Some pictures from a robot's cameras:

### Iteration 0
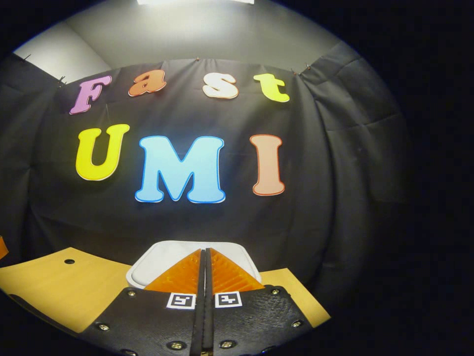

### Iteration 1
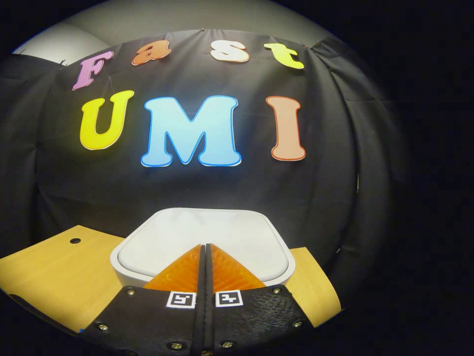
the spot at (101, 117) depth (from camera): 0.46 m
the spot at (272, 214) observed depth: 0.61 m
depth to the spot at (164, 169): 0.52 m
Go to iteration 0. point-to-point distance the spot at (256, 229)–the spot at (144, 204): 0.50 m
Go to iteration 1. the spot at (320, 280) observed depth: 0.37 m
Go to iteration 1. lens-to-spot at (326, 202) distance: 0.65 m
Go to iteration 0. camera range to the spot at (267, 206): 0.69 m
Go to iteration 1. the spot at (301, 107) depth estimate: 0.60 m
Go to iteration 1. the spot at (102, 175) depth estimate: 0.48 m
